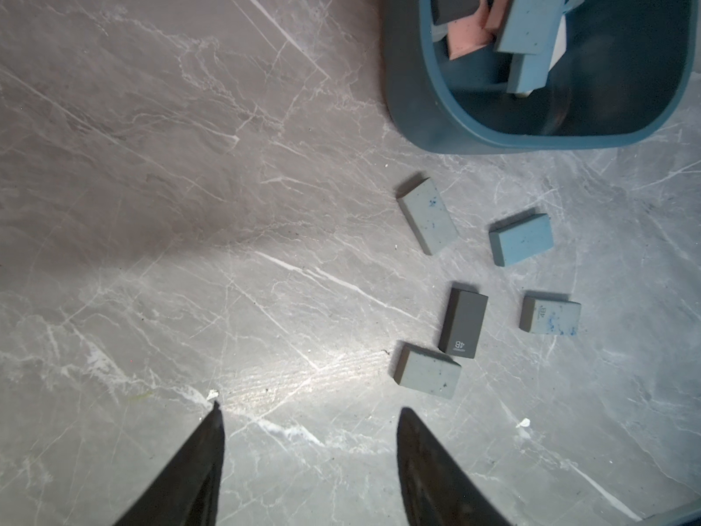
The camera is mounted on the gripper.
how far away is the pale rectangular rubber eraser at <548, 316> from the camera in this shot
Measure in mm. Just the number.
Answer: 225
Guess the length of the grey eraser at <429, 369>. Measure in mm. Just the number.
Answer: 46
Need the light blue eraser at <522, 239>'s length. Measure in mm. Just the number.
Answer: 47
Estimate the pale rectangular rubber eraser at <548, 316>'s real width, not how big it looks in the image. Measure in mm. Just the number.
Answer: 25
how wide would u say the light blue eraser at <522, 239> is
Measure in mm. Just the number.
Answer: 27
